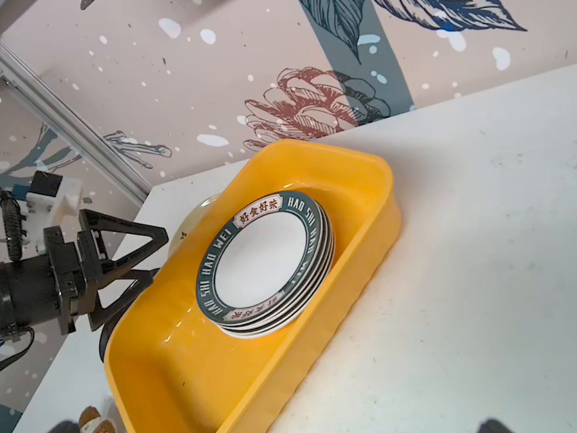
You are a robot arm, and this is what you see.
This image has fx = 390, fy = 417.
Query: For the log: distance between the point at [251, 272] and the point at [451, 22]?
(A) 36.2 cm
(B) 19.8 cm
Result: A
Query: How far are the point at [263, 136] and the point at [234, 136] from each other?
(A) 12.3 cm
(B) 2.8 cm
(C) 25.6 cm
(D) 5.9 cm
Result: D
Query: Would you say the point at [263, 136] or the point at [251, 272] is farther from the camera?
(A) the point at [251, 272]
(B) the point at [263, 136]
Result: B
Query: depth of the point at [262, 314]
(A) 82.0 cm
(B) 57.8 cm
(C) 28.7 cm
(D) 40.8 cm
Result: D
